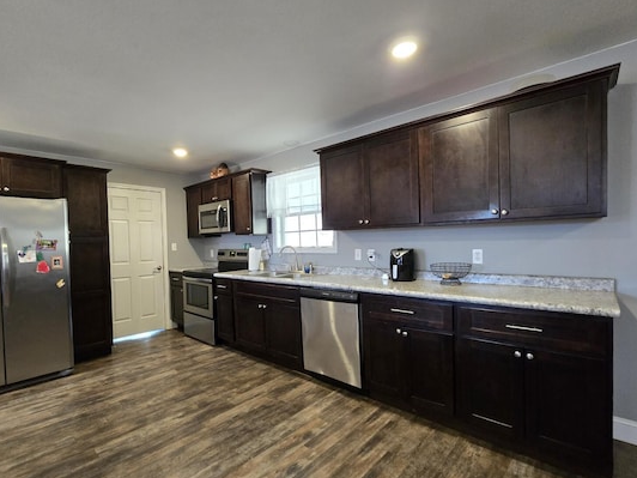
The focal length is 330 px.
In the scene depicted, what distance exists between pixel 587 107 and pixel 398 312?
1649 millimetres

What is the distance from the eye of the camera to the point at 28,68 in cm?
198

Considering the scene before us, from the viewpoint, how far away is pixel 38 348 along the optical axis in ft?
9.43

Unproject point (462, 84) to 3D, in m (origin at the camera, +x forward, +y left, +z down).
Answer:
(2.62, -1.08, -1.16)

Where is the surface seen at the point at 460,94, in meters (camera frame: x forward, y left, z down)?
(2.78, -1.13, -1.16)

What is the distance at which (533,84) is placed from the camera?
7.22 ft

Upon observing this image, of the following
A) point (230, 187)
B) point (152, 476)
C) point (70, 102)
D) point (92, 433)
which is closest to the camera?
point (152, 476)

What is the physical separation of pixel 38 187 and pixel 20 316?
126 cm

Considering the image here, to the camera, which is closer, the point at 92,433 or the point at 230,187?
the point at 92,433

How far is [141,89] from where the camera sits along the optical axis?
235cm

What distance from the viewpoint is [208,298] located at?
3997 mm

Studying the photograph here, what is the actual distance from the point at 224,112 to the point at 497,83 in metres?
2.18

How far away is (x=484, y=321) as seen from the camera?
6.67 ft

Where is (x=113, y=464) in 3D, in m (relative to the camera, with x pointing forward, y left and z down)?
(1.77, 1.22, 1.34)

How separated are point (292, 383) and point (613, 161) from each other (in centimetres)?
283

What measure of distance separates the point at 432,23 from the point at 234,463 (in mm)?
2704

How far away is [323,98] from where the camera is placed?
2724 millimetres

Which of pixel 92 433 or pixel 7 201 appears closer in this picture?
pixel 92 433

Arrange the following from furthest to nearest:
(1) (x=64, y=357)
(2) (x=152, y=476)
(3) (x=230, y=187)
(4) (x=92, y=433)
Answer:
(3) (x=230, y=187) → (1) (x=64, y=357) → (4) (x=92, y=433) → (2) (x=152, y=476)

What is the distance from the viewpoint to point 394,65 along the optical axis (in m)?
2.26

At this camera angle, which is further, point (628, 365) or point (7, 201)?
point (7, 201)

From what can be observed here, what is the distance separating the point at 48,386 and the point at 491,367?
373cm

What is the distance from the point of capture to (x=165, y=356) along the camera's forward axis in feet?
11.7
